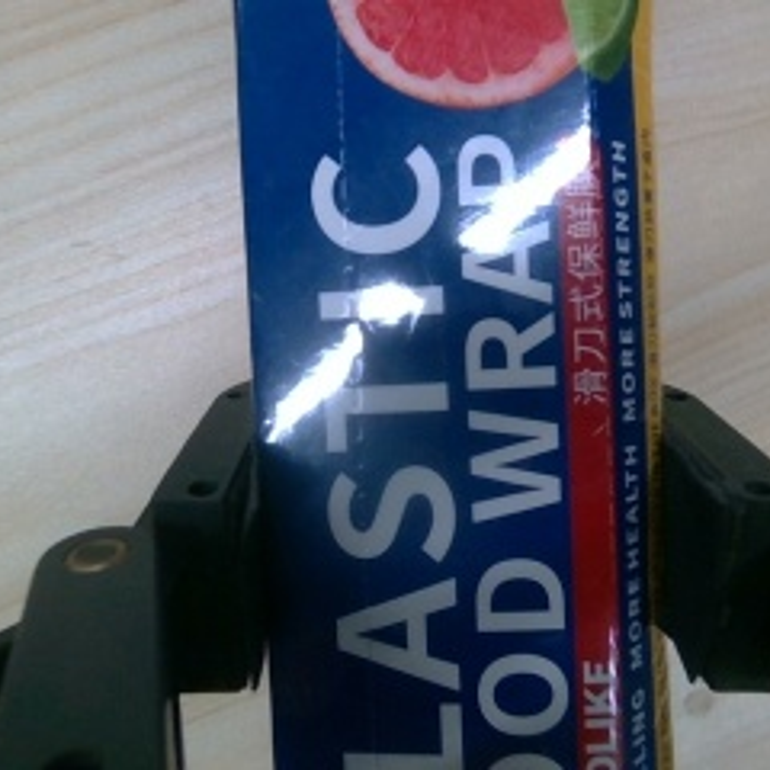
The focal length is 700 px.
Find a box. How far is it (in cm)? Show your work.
Position in the image: (444, 120)
Endpoints: (255, 388), (656, 379)
Span in the image = √((656 - 255)² + (388 - 379)²) = 401 px
Real span ≈ 4.2 cm
Distance = focal length × real span / span in the image = 700 × 4.2 / 401 = 7.3 cm
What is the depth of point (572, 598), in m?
0.071
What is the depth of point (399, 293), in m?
0.071
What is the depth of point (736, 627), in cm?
6.9
